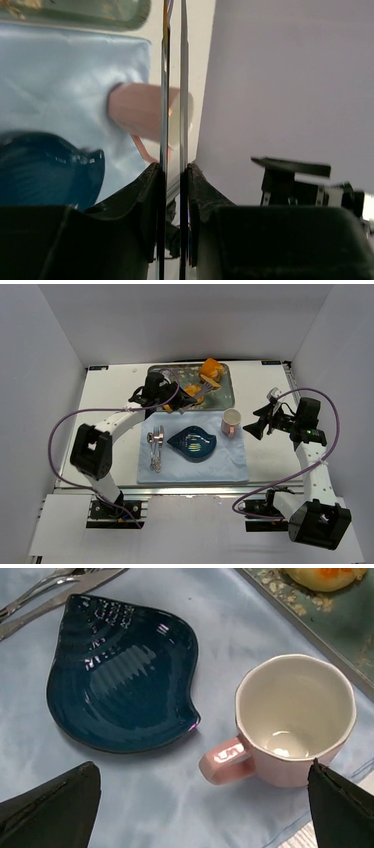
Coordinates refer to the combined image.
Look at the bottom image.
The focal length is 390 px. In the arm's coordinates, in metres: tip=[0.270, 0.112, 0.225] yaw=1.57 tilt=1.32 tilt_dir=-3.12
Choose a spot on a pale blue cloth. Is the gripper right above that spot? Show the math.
Pale blue cloth: pixel (229, 813)
Where the gripper would land: (229, 847)
Error right in the picture ≈ 0.000 m
Error up in the picture ≈ 0.030 m
Picture right, in the arm's axes = (cos(yaw), sin(yaw)) = (cos(1.57), sin(1.57)) = (0.001, 1.000)
Picture up, in the arm's axes = (-sin(yaw), cos(yaw)) = (-1.000, 0.001)
Move = error right * picture right + error up * picture up = 0.000 * (0.001, 1.000) + 0.030 * (-1.000, 0.001) = (-0.030, 0.000) m
New position = tip + move = (0.270, 0.112) + (-0.030, 0.000) = (0.240, 0.112) m
Distance to move = sqrt((-0.030)^2 + 0.000^2) = 0.030 m
Lined up (within 0.02 m)? 0.030 >= 0.02, so no
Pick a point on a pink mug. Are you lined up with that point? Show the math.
Pink mug: pixel (294, 719)
Where the gripper would land: (229, 847)
Error right in the picture ≈ 0.060 m
Error up in the picture ≈ 0.104 m
Picture right, in the arm's axes = (cos(yaw), sin(yaw)) = (cos(1.57), sin(1.57)) = (0.001, 1.000)
Picture up, in the arm's axes = (-sin(yaw), cos(yaw)) = (-1.000, 0.001)
Move = error right * picture right + error up * picture up = 0.060 * (0.001, 1.000) + 0.104 * (-1.000, 0.001) = (-0.104, 0.060) m
New position = tip + move = (0.270, 0.112) + (-0.104, 0.060) = (0.166, 0.172) m
Distance to move = sqrt((-0.104)^2 + 0.060^2) = 0.120 m
Lined up (within 0.02 m)? 0.120 >= 0.02, so no
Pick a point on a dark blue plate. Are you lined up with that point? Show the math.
Dark blue plate: pixel (121, 680)
Where the gripper would land: (229, 847)
Error right in the picture ≈ -0.109 m
Error up in the picture ≈ 0.162 m
Picture right, in the arm's axes = (cos(yaw), sin(yaw)) = (cos(1.57), sin(1.57)) = (0.001, 1.000)
Picture up, in the arm's axes = (-sin(yaw), cos(yaw)) = (-1.000, 0.001)
Move = error right * picture right + error up * picture up = -0.109 * (0.001, 1.000) + 0.162 * (-1.000, 0.001) = (-0.162, -0.109) m
New position = tip + move = (0.270, 0.112) + (-0.162, -0.109) = (0.108, 0.003) m
Distance to move = sqrt((-0.162)^2 + (-0.109)^2) = 0.195 m
Lined up (within 0.02 m)? 0.195 >= 0.02, so no
